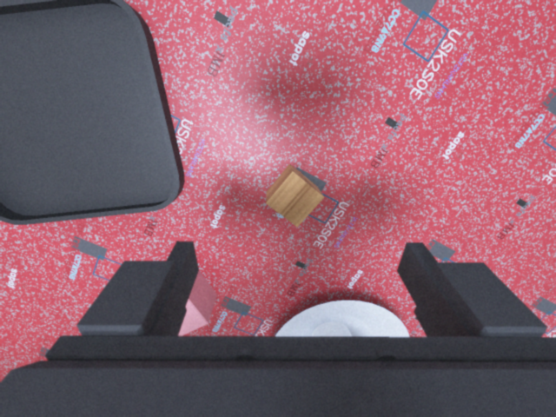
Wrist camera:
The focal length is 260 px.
<question>I need to know: is the point at (388,320) nearer the camera than the cube seen at (293,195) is? Answer yes or no.</question>
<answer>No.</answer>
<question>I need to know: is the point at (254,315) nearer the camera than the tray seen at (82,114) is? Answer yes or no.</question>
<answer>No.</answer>
<question>I need to know: is the point at (334,51) nearer the camera than the point at (13,263) is? Answer yes or no.</question>
<answer>Yes.</answer>
<question>Along the viewing direction, how far away is the point at (27,124) in centimeters? Just the number.</question>
<answer>21.7</answer>
<question>How far back from the lens is the point at (4,211) in centimeters? Just the number.</question>
<answer>23.7</answer>
